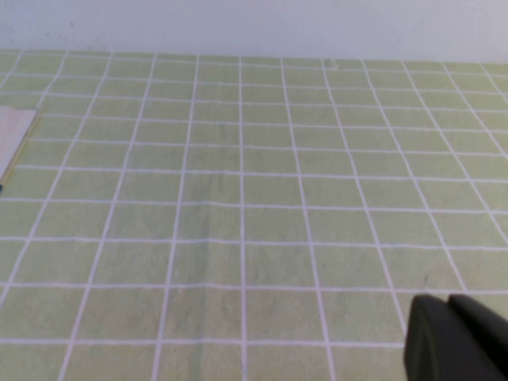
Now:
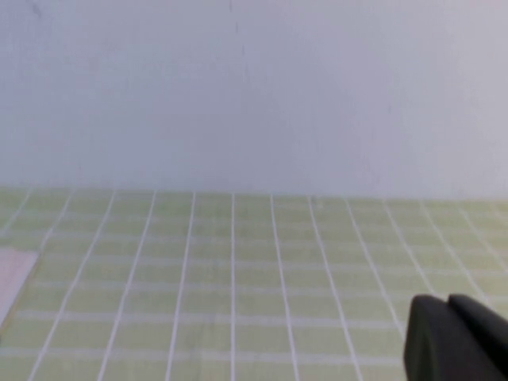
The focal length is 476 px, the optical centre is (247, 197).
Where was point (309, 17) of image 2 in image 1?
out of view
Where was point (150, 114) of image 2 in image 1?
out of view
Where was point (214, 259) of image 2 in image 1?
[221, 121]
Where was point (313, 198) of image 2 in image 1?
[326, 62]
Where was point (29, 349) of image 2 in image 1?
[32, 200]
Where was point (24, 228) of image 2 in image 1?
[18, 87]
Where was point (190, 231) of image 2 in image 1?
[194, 93]
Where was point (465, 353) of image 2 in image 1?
on the gripper
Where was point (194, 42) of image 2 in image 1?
out of view
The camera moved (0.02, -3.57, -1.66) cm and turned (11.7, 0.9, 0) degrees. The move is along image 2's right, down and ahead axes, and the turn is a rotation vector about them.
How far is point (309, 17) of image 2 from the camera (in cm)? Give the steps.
Match in image 1: out of view, so can't triangulate
Depth ≈ 46.7 cm
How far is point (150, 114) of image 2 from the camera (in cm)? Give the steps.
Match in image 1: out of view, so can't triangulate
Depth ≈ 50.2 cm
